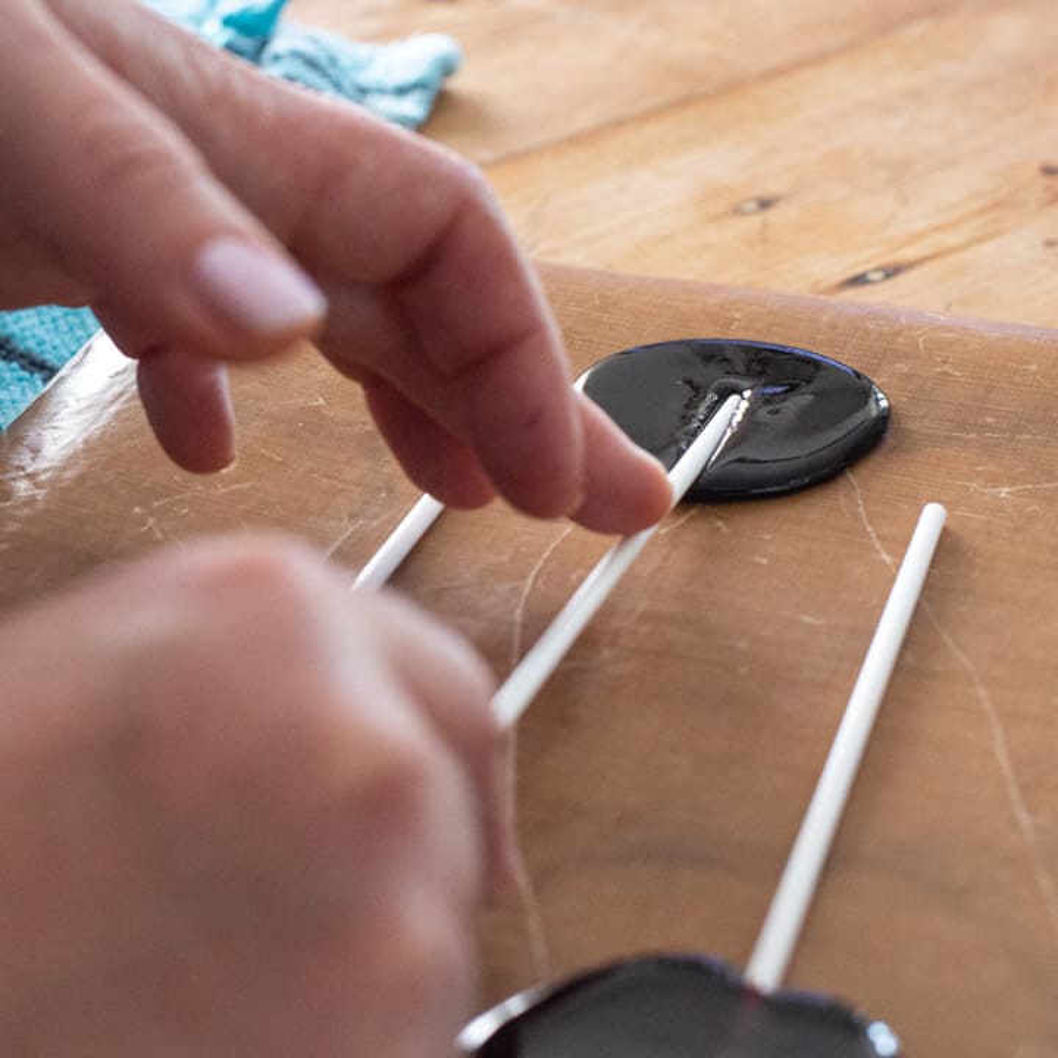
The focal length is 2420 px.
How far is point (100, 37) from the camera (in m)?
0.356
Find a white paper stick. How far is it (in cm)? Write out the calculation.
Position in the image: (842, 763)
Edges: (758, 988), (939, 507)
Span in the image = sqrt((939 - 758)^2 + (988 - 507)^2) = 514 px
Actual span ≈ 6.8 cm
Depth = focal length * actual span / span in the image = 2420 * 6.8 / 514 = 32.0 cm
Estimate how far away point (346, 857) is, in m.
0.243
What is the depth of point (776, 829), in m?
0.319
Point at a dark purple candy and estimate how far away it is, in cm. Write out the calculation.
Position in the image: (672, 1017)
Edges: (478, 1017), (886, 1026)
Span in the image = sqrt((886 - 478)^2 + (1026 - 1017)^2) = 408 px
Actual span ≈ 4.9 cm
Depth = focal length * actual span / span in the image = 2420 * 4.9 / 408 = 29.1 cm
